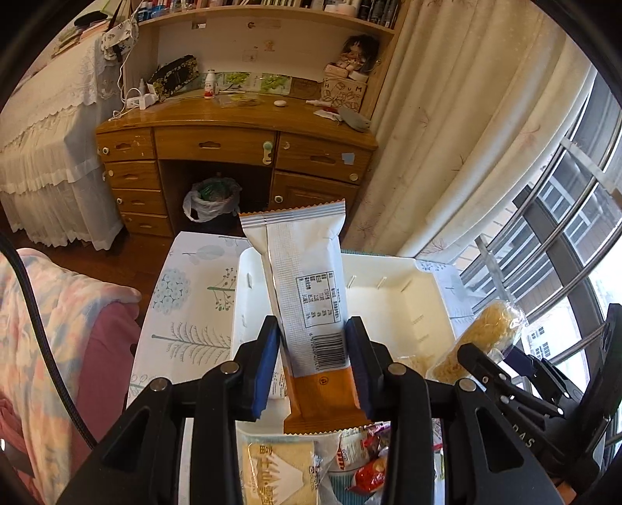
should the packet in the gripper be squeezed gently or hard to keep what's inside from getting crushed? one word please gently
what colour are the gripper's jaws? black
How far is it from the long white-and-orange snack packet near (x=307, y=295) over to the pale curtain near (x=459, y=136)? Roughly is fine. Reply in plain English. It's about 39 cm.
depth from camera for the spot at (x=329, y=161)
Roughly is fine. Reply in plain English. Roughly 78 cm from the viewpoint.
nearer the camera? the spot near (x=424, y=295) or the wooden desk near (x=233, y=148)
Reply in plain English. The spot near (x=424, y=295) is closer to the camera.
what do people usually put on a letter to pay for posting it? a postage stamp
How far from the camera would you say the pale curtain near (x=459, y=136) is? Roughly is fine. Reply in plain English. The pale curtain near (x=459, y=136) sits about 30 cm away.
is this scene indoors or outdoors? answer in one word indoors
